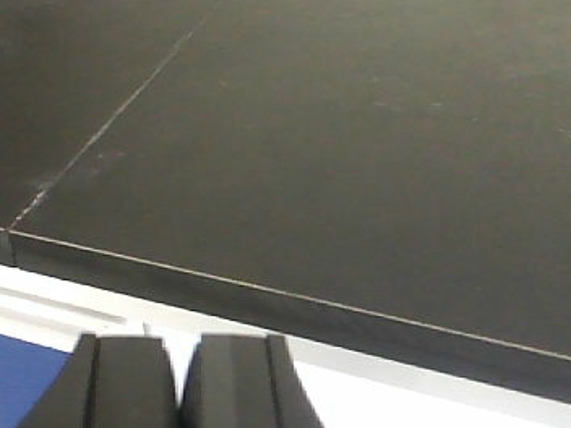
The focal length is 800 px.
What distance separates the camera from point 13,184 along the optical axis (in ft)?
1.30

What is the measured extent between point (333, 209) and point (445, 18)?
0.23 metres

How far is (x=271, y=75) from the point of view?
0.49 metres

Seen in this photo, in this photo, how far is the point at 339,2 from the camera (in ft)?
1.89

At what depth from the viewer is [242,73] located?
489 mm

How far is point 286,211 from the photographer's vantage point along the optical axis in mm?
378

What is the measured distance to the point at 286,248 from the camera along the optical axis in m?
0.35

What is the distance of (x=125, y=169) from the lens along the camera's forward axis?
40.6 cm

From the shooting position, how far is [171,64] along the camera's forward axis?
50.2 cm

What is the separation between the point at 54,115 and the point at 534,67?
0.28 meters

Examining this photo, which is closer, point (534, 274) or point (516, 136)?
point (534, 274)

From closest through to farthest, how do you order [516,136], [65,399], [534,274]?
1. [65,399]
2. [534,274]
3. [516,136]

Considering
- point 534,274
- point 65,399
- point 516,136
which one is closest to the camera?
point 65,399

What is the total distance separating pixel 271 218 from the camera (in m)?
0.37

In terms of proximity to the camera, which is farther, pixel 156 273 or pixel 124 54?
pixel 124 54

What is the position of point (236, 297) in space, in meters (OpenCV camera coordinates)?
(-0.021, 0.036, 0.342)

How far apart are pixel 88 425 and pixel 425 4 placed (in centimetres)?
52.6

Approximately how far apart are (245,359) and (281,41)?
0.44 metres

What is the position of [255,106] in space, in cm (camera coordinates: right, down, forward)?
(-1.7, -6.2, 45.8)

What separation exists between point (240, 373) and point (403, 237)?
268mm

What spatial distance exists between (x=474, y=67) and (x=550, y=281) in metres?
0.19

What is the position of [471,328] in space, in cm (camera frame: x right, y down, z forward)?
(7.0, 4.3, 31.9)

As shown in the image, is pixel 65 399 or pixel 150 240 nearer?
pixel 65 399
